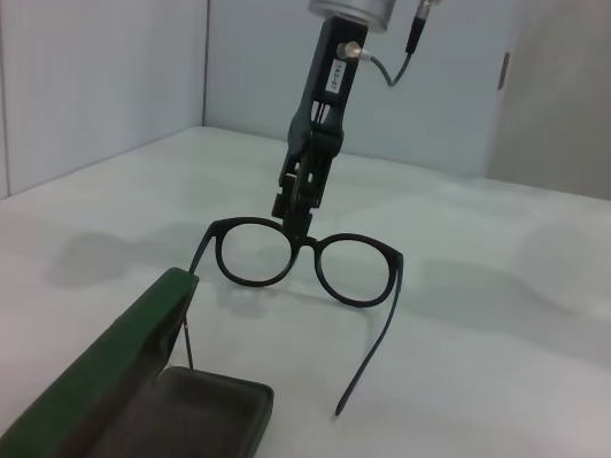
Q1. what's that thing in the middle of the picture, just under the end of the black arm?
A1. it's a pair of glasses with round black frames.

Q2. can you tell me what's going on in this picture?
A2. a black robot gripper is at a pair of black-framed glasses over a white surface, with a green and dark object in the near corner.

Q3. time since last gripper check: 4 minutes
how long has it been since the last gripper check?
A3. 4 minutes

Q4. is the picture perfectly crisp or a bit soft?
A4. a bit soft and grainy

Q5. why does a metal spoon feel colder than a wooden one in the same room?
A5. metal conducts heat away from your hand faster than wood does.

Q6. Camera-to-spot at [378, 288] range? Write numbers in words.
A6. Twenty-two inches.

Q7. Distance of the spot at [326, 191] from the lens? Write numbers in words.
A7. Thirty inches.

